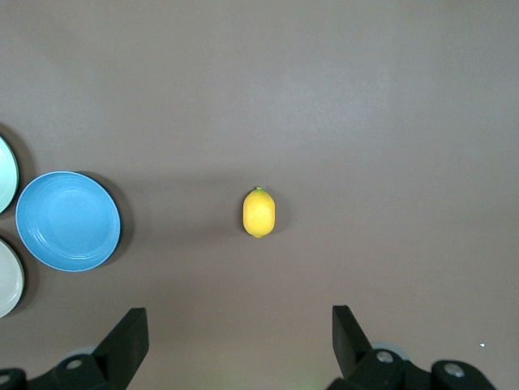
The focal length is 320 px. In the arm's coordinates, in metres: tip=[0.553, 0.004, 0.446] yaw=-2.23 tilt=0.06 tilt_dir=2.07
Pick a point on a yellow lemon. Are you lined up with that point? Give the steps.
Yellow lemon: at (258, 205)
Spot straight below the gripper: (259, 188)
Gap right in the image ≈ -0.001 m
Gap up in the image ≈ -0.023 m
Image right, in the arm's axes = (cos(yaw), sin(yaw)) = (cos(-2.23), sin(-2.23)) = (-0.612, -0.790)
Image up, in the arm's axes = (-sin(yaw), cos(yaw)) = (0.790, -0.612)
Move = gap right × image right + gap up × image up = -0.001 × (-0.612, -0.790) + (-0.023) × (0.790, -0.612) = (-0.018, 0.015) m
Target = tip + move = (0.553, 0.004) + (-0.018, 0.015) = (0.535, 0.019) m
Length of the move = √((-0.018)² + 0.015²) = 0.023 m
Lined up (within 0.02 m)? 0.023 ≥ 0.02, so no
